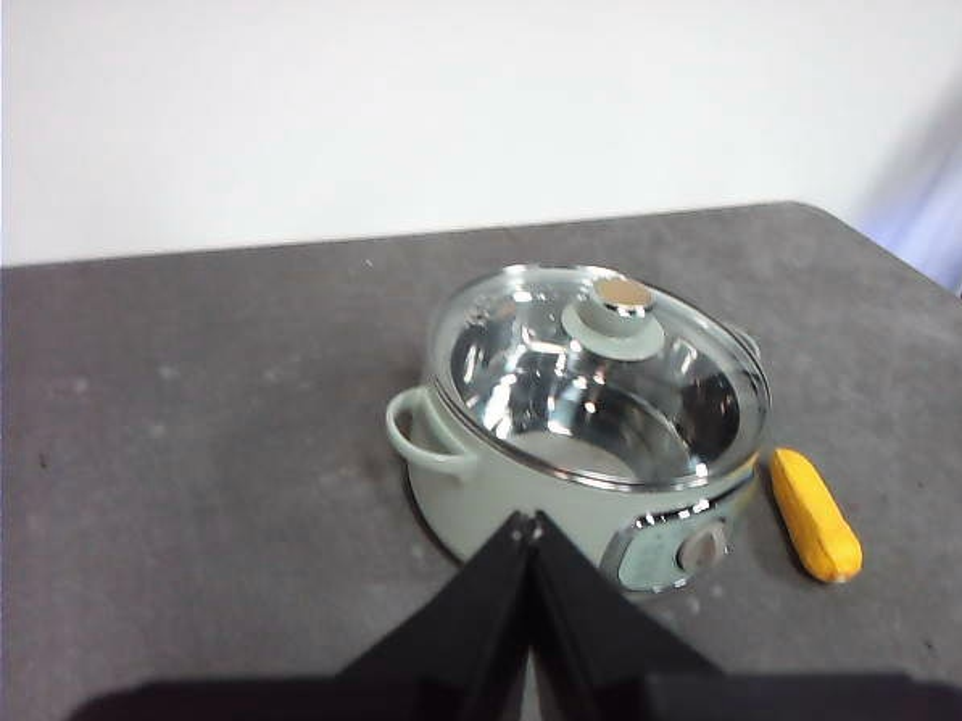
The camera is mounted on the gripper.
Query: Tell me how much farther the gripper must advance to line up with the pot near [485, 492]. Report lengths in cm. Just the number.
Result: 27.5
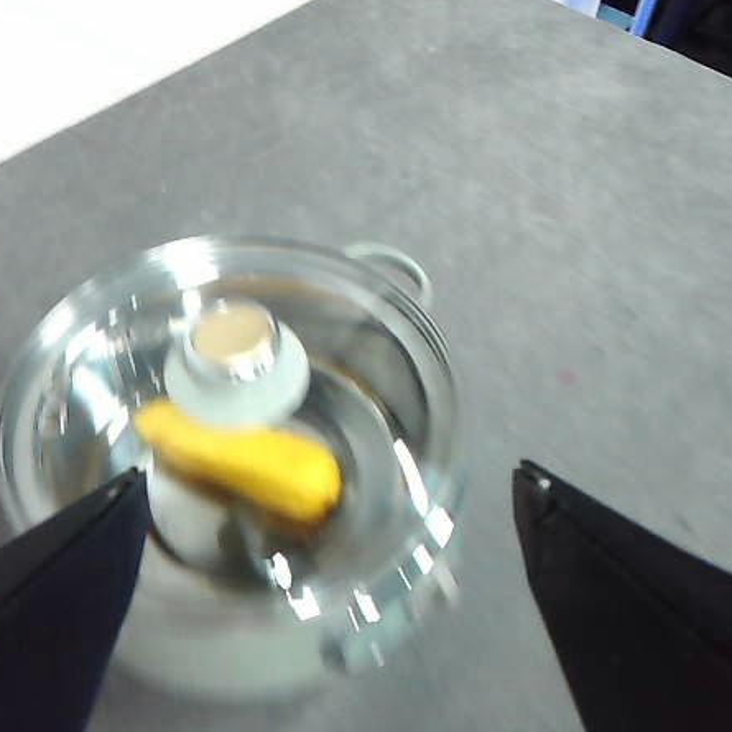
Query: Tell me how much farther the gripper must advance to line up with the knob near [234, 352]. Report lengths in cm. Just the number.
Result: 20.3
